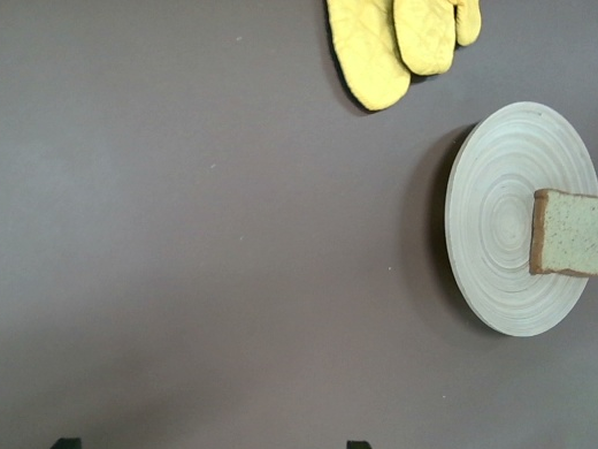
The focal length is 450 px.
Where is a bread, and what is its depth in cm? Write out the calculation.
Location: (570, 221)
Opposite edges: (568, 274), (573, 194)
Span in the image = sqrt((573 - 568)^2 + (274 - 194)^2) = 80 px
True span: about 10.5 cm
Depth = focal length * true span / span in the image = 450 * 10.5 / 80 = 59.1 cm
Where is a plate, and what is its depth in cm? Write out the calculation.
Location: (524, 150)
Opposite edges: (502, 331), (536, 103)
Span in the image = sqrt((536 - 502)^2 + (331 - 103)^2) = 231 px
True span: about 28.7 cm
Depth = focal length * true span / span in the image = 450 * 28.7 / 231 = 55.9 cm
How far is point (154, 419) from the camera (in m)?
0.420
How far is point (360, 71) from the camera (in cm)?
48.2
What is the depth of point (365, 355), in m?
0.518
